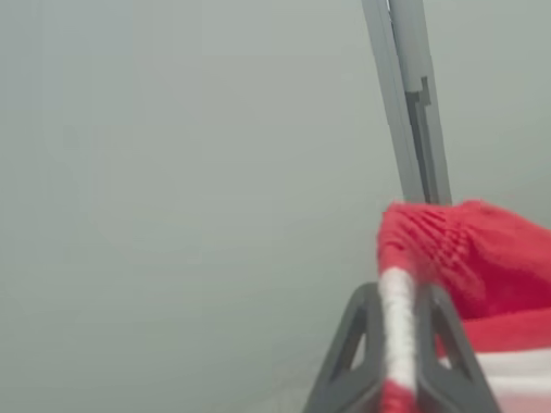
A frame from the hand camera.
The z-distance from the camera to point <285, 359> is 704 mm.
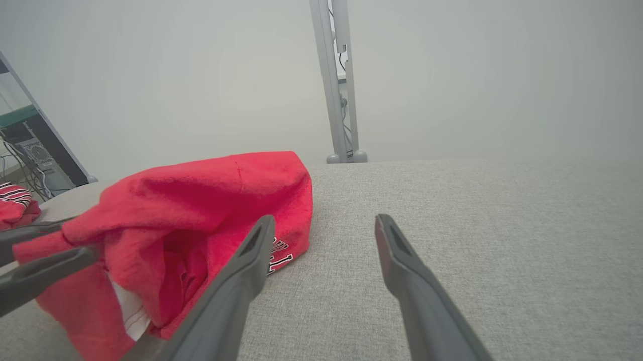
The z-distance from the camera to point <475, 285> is 185 mm.
